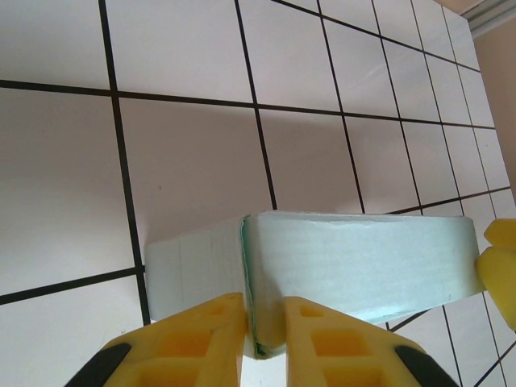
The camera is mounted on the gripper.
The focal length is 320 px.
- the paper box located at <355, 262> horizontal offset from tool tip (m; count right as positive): 0.03
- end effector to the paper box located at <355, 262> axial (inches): 1
